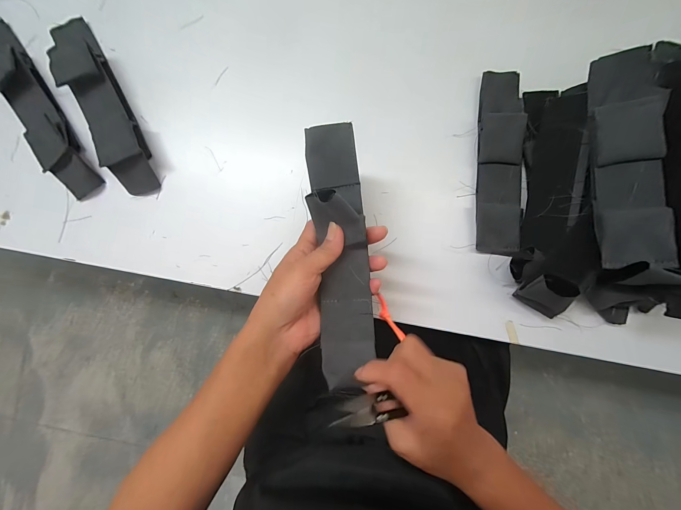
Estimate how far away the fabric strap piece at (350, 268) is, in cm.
24.4
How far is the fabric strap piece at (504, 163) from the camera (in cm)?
32.7
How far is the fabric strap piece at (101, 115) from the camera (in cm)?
33.1
